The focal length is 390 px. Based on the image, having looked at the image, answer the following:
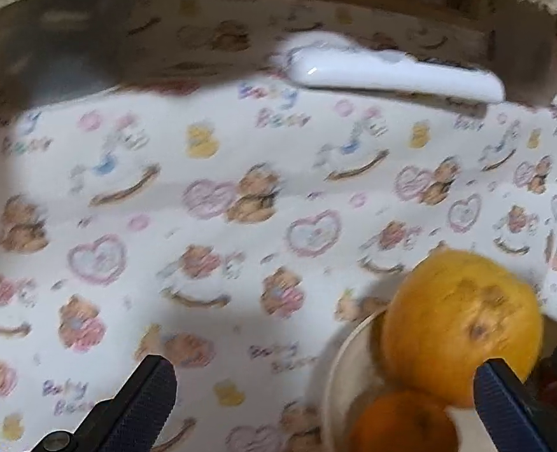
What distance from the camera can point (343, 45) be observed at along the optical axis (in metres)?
0.287

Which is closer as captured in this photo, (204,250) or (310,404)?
(310,404)

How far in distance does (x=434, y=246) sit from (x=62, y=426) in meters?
0.285

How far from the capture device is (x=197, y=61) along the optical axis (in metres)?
0.246

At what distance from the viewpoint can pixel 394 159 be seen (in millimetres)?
235

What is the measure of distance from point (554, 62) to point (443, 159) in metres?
0.152

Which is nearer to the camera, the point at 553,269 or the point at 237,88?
the point at 237,88

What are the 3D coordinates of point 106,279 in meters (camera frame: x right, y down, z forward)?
(-0.103, 0.030, 0.216)

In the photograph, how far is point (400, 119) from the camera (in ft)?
0.720

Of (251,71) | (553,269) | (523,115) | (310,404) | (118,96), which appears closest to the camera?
(118,96)

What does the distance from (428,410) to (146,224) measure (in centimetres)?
17.2

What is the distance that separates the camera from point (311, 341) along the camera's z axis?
0.239 m

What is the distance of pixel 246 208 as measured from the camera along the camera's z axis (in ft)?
0.735

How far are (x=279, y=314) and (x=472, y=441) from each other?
144 mm

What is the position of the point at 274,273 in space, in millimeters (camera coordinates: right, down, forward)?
(-3, 30, 250)

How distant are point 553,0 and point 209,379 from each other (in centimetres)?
28.5

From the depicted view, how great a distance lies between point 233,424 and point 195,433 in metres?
0.021

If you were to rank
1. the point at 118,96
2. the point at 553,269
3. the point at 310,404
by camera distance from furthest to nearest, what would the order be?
the point at 553,269 > the point at 310,404 > the point at 118,96

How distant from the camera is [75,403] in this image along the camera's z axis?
0.607ft

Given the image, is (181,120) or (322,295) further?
(322,295)

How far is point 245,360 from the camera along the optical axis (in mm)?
223

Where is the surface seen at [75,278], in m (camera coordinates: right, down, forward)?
(-0.122, 0.029, 0.210)

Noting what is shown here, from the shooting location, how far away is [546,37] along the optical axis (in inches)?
9.38
